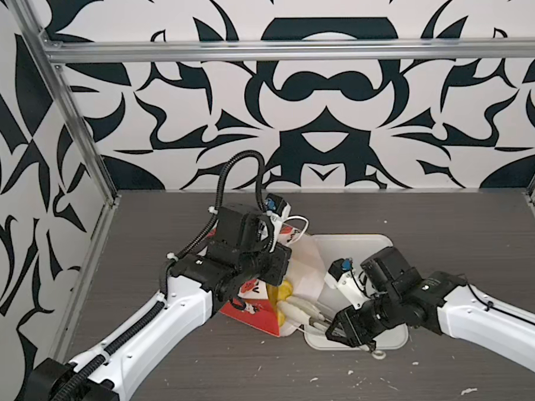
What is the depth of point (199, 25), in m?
0.93
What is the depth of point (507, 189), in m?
1.26
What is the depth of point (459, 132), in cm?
114.7
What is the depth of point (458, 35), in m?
0.95
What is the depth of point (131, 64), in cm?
99.8
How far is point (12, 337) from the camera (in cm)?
89.3
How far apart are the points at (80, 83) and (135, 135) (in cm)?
16.8
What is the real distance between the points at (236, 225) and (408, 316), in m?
0.28
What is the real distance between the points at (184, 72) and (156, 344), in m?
0.71
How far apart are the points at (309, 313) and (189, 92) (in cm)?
58.3
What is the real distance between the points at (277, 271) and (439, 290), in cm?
26.8
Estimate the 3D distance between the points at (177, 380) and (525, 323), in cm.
66.1
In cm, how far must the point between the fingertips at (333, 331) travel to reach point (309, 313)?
6.3
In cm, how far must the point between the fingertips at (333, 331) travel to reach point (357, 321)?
10.3
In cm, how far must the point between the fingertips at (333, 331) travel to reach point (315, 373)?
11.9
